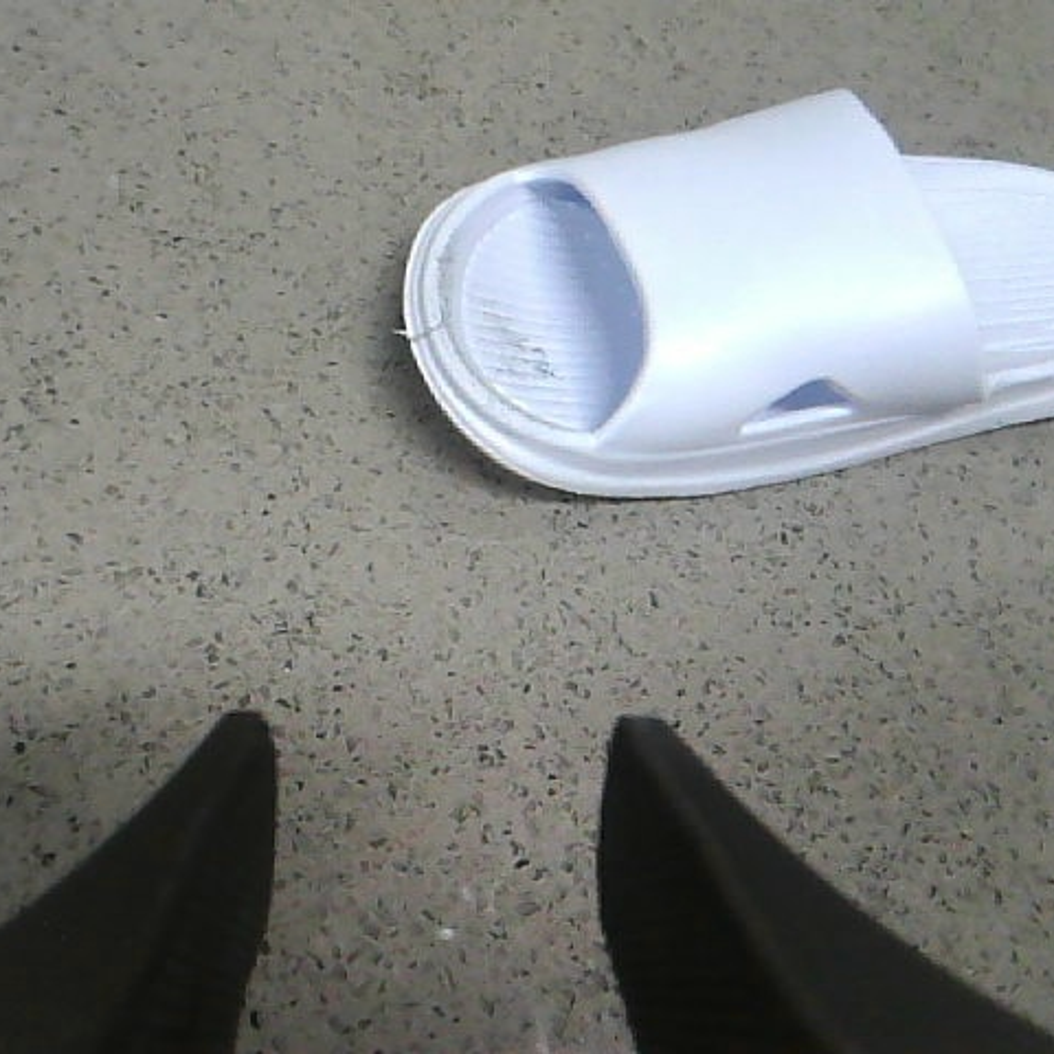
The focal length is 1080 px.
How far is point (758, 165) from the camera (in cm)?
26.4
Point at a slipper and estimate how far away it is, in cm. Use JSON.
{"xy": [763, 297], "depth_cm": 24.0}
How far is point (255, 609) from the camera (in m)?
0.234
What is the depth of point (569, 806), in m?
0.232
